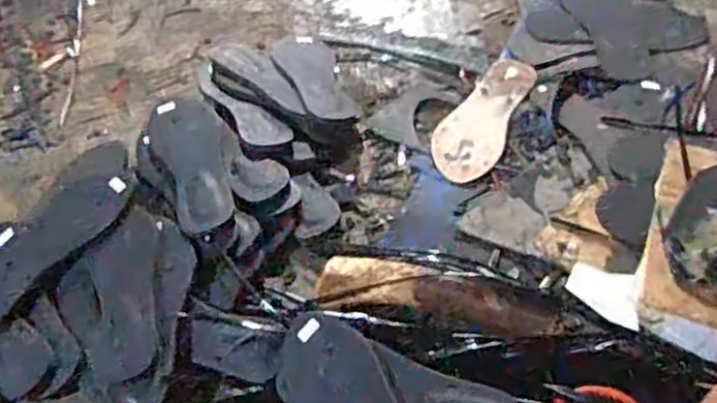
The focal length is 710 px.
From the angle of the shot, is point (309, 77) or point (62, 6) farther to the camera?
point (62, 6)

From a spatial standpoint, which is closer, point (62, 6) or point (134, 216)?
point (134, 216)

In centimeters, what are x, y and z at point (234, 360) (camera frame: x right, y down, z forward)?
(-13.4, 17.3, 76.8)

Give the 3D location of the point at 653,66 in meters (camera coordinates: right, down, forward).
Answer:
(0.425, -0.195, 1.021)

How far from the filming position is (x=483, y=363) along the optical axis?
0.734 m

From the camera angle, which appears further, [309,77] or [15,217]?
[309,77]

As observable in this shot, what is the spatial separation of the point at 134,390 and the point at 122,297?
0.108 metres

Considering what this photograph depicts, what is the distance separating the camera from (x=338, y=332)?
29.11 inches

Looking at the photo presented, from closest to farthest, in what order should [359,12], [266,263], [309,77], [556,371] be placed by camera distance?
[556,371] → [266,263] → [309,77] → [359,12]

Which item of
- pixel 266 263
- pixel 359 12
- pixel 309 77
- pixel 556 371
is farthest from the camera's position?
pixel 359 12

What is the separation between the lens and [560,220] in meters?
0.857

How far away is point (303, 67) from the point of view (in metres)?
1.034

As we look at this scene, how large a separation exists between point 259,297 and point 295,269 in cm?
6.0

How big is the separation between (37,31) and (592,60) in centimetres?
90.9

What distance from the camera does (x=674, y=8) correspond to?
109.9 cm

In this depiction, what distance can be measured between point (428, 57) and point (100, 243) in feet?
1.756

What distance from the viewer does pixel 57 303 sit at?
2.717ft

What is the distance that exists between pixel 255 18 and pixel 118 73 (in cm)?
23.6

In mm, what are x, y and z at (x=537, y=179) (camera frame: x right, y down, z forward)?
(228, -28, 904)

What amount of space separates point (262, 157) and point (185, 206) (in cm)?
12.1

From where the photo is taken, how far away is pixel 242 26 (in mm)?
1159

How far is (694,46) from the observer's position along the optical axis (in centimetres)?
103.4

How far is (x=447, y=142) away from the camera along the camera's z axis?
94.7 centimetres
